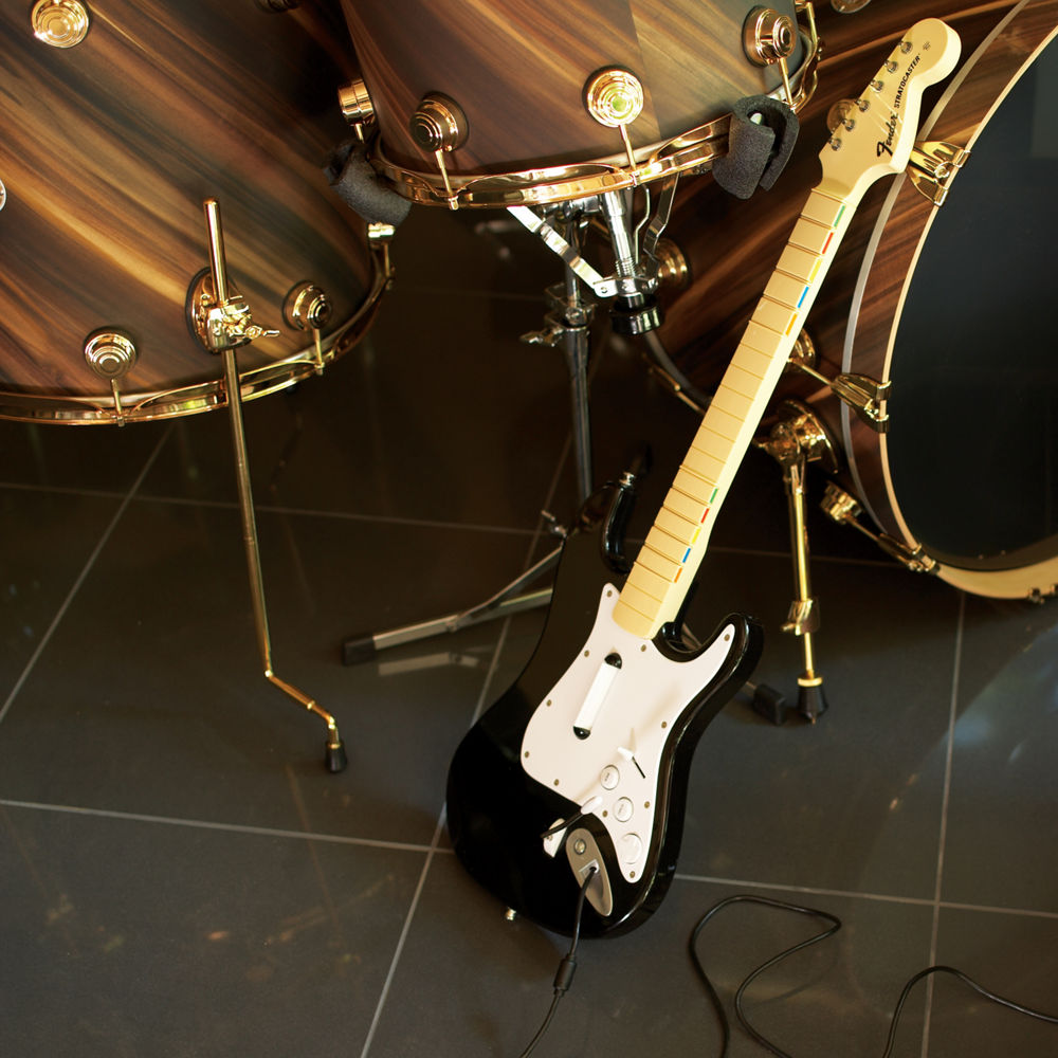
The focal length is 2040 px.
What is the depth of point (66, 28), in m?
1.58
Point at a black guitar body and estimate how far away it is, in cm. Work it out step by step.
Pixel: (530, 806)
Opposite edges: (533, 920), (628, 479)
Apparent span = √((628 - 533)² + (920 - 479)²) = 451 px
Real span ≈ 39.4 cm
Depth = focal length × real span / apparent span = 2040 × 39.4 / 451 = 178.2 cm
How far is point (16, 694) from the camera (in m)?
2.02
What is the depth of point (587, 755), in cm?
174.1
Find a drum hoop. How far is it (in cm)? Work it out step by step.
Pixel: (590, 170)
Opposite edges: (403, 196), (809, 97)
Apparent span = √((809 - 403)² + (196 - 97)²) = 418 px
Real span ≈ 32.7 cm
Depth = focal length × real span / apparent span = 2040 × 32.7 / 418 = 159.6 cm
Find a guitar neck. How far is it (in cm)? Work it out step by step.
Pixel: (734, 416)
Opposite edges: (633, 632), (842, 187)
Apparent span = √((842 - 633)² + (632 - 187)²) = 492 px
Real span ≈ 40.5 cm
Depth = focal length × real span / apparent span = 2040 × 40.5 / 492 = 167.9 cm
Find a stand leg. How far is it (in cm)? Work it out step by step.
Pixel: (257, 577)
Opposite edges: (225, 351), (330, 770)
Apparent span = √((330 - 225)² + (770 - 351)²) = 432 px
Real span ≈ 39.5 cm
Depth = focal length × real span / apparent span = 2040 × 39.5 / 432 = 186.5 cm
